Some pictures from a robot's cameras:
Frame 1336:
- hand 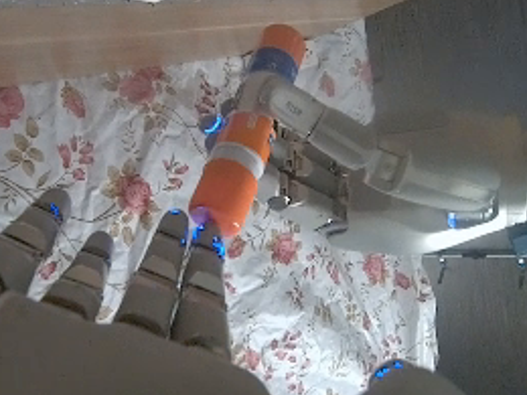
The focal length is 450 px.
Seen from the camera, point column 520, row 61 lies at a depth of 172.3 cm.
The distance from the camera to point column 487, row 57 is 178.1 cm.
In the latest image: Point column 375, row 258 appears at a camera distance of 106.8 cm.
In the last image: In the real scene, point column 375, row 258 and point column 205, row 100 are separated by 53.4 cm, point to point.
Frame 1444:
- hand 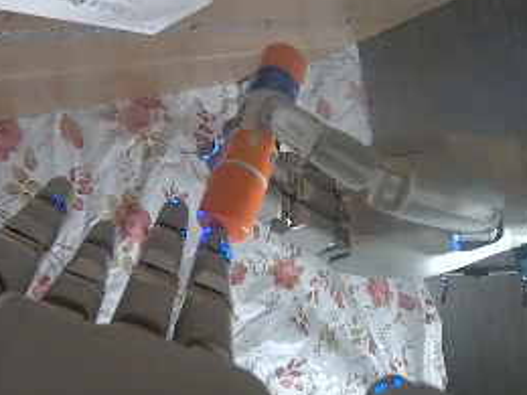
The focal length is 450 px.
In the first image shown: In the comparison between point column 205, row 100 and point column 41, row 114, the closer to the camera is point column 41, row 114.
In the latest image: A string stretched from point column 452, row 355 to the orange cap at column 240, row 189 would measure 229.9 cm.
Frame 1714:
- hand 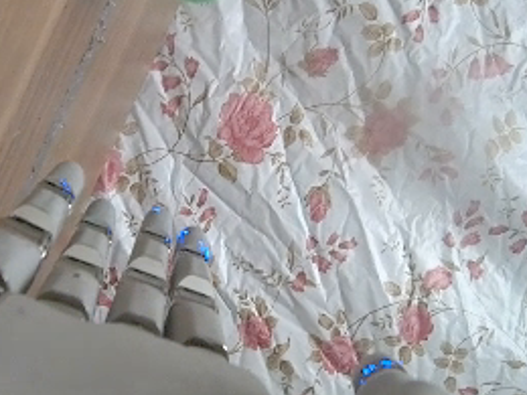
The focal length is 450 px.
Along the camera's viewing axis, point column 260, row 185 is 58.4 cm out.
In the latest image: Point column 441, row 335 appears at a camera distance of 63.4 cm.
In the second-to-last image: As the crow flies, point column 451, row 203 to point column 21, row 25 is 28.4 cm.
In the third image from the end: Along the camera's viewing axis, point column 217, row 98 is 79.3 cm out.
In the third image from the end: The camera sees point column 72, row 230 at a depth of 56.3 cm.
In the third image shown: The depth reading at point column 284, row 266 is 59.5 cm.
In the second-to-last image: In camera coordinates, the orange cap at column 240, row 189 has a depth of 20.2 cm.
